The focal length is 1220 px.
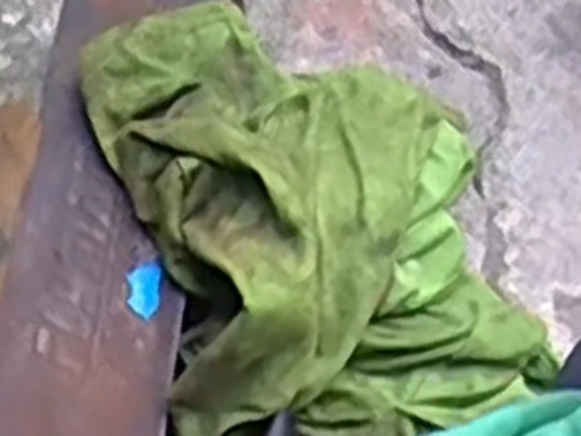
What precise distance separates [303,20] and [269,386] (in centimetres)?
29.1

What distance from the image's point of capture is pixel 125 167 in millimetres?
718

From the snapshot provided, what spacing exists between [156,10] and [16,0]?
0.150 metres

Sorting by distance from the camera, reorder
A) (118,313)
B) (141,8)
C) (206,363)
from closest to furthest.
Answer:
1. (206,363)
2. (118,313)
3. (141,8)

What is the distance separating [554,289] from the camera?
77.9 centimetres

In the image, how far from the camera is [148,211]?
69.4cm

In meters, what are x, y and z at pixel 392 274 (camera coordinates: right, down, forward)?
(0.058, 0.032, 0.687)

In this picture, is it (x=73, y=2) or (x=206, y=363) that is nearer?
(x=206, y=363)

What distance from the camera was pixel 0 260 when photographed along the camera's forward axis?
70.1 cm

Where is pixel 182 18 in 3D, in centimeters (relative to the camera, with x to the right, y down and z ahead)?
(-6.7, -12.3, 75.7)

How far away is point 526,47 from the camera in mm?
869

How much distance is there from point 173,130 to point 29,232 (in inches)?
4.35

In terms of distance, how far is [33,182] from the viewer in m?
0.731

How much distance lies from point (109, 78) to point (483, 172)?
0.822 ft

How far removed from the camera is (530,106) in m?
0.848

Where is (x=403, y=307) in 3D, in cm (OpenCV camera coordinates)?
(6.5, 5.1, 70.2)

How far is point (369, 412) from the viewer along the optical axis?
0.682 meters

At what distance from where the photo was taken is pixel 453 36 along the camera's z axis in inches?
34.53

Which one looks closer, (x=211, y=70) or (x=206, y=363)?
(x=206, y=363)

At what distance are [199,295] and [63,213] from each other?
10.5 centimetres

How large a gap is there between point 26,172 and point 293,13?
8.83 inches

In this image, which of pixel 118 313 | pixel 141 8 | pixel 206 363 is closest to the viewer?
pixel 206 363

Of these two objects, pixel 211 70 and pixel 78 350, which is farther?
pixel 211 70
